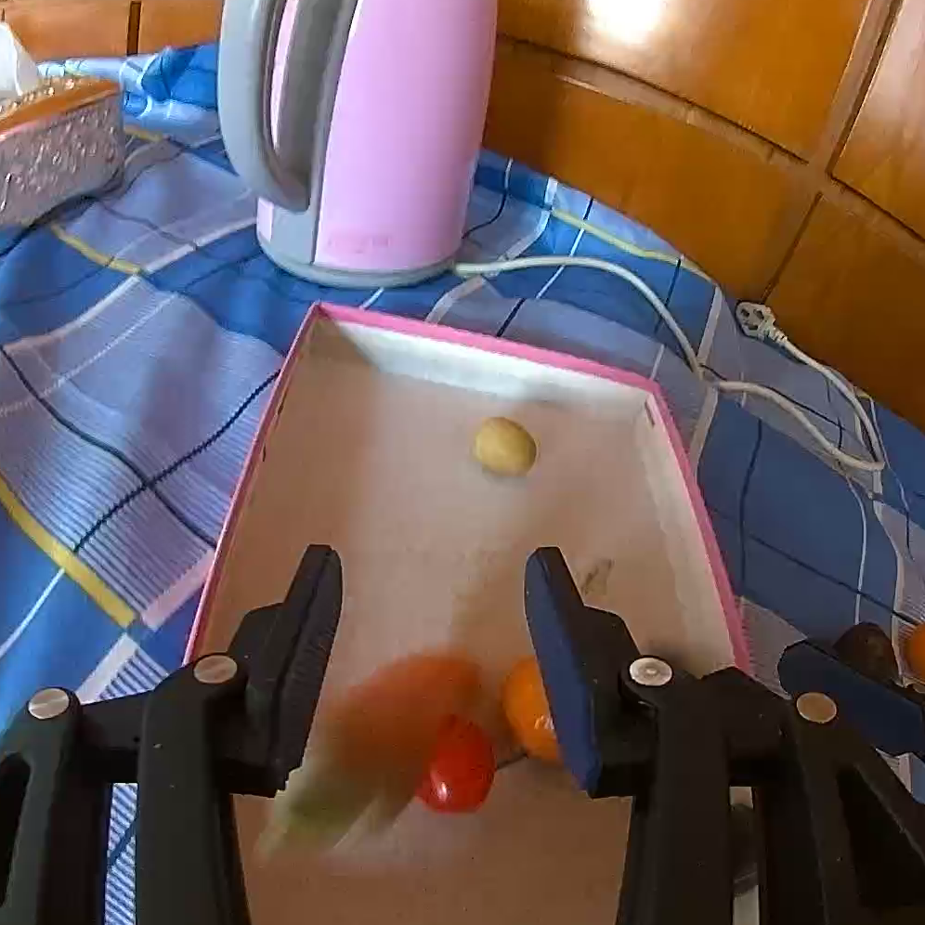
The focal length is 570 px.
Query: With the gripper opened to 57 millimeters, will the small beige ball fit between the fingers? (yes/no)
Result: yes
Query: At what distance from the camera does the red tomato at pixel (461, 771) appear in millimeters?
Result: That's 137 millimeters.
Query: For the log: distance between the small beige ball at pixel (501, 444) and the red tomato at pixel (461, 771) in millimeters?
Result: I get 140 millimeters.
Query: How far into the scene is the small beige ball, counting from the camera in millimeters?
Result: It's roughly 245 millimeters from the lens.
